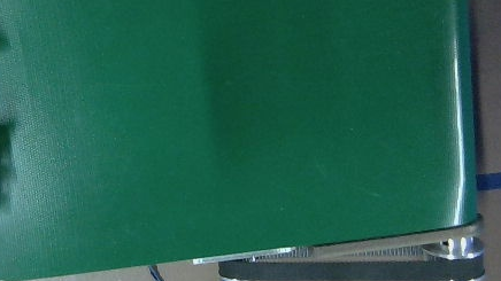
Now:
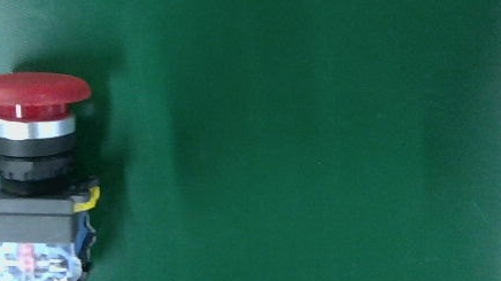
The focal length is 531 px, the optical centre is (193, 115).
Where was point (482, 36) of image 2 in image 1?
[411, 2]
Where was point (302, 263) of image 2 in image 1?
[259, 202]
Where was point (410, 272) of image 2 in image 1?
[353, 210]
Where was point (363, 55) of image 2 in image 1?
[309, 19]
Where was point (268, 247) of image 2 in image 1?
[229, 188]
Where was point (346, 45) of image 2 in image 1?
[294, 10]
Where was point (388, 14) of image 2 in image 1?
out of view
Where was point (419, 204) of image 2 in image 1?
[360, 150]
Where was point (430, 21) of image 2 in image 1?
out of view
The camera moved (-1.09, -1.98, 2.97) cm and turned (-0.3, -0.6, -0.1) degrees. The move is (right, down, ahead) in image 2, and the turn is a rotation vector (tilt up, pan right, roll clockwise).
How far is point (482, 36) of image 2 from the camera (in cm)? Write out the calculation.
Match in image 1: (411, 2)
Lens distortion: small
Corrected for the turn = (411, 2) rotated by (0.3, 0.6, 0.1) degrees = (418, -1)
Parallax in x = 418 - 482 = -64 px
Pixels from centre = 418 - 193 = 225 px
Depth = (focal length · move right - pixels from centre · move ahead) / parallax = (531 · (-1.09) - 225 · 2.97) / (-64) = (-578.79 - 668.25) / (-64) = -1247.04 / (-64) = 19.5 cm
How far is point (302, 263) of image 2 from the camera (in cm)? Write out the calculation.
Match in image 1: (259, 202)
Lens distortion: small
Corrected for the turn = (259, 202) rotated by (0.3, 0.6, 0.1) degrees = (264, 199)
Parallax in y = 199 - 263 = -64 px
Pixels from centre = 199 - 115 = 84 px
Depth = (focal length · move down - pixels from centre · move ahead) / parallax = (531 · (-1.98) - 84 · 2.97) / (-64) = (-1051.38 - 249.48) / (-64) = -1300.86 / (-64) = 20.3 cm
